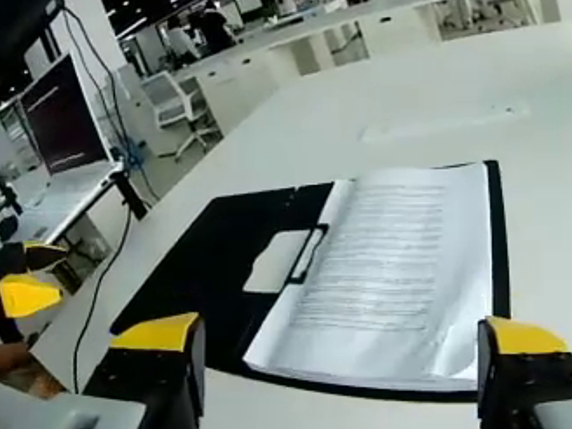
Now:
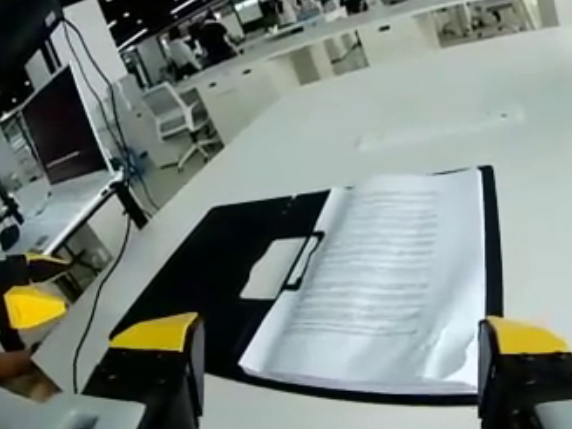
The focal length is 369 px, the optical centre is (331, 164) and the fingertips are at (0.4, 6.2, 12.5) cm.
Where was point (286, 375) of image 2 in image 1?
[292, 371]
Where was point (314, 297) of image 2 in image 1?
[320, 291]
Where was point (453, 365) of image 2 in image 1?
[462, 361]
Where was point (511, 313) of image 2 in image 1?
[517, 311]
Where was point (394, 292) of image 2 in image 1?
[402, 287]
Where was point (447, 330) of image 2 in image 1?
[454, 327]
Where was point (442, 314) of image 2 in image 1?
[449, 311]
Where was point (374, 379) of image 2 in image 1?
[381, 375]
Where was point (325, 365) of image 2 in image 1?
[331, 361]
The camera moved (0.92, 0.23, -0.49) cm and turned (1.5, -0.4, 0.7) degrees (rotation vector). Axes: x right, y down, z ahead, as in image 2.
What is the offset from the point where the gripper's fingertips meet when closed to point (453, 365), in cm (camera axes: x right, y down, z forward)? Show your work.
In image 1: (462, 361)
Lens distortion: too large to triangulate
Depth by eye ≈ 23.3 cm
Right of the camera ≈ 9.0 cm
Down from the camera ≈ 14.8 cm
Offset = (right, down, depth) - fingertips = (9.0, 14.8, 23.3) - (0.4, 6.2, 12.5) = (8.6, 8.6, 10.8) cm
Between the fingers? no
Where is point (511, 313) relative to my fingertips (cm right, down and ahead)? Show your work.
In image 1: (517, 311)
Lens distortion: too large to triangulate
Depth by eye ≈ 26.4 cm
Right of the camera ≈ 15.0 cm
Down from the camera ≈ 12.4 cm
Offset = (right, down, depth) - fingertips = (15.0, 12.4, 26.4) - (0.4, 6.2, 12.5) = (14.6, 6.2, 13.9) cm
Between the fingers? no
